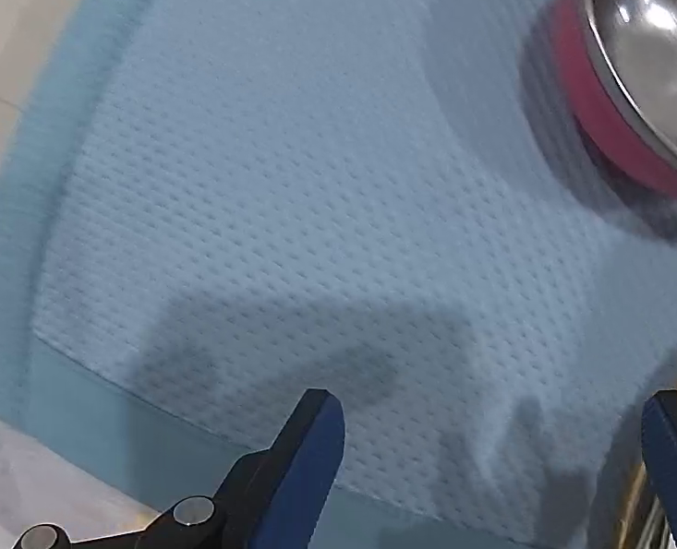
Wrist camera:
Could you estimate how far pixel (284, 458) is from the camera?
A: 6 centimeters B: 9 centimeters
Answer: B
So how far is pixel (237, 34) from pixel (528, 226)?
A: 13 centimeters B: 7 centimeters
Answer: A
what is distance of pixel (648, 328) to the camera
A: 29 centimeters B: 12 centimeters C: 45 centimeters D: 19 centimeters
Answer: D
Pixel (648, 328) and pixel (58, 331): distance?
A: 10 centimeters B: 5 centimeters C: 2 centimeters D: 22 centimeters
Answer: D
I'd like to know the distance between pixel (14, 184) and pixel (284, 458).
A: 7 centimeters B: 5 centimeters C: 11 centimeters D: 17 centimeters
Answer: D
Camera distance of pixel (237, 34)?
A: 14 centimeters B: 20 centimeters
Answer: B
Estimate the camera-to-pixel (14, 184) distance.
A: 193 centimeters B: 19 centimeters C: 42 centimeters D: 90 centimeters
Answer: B
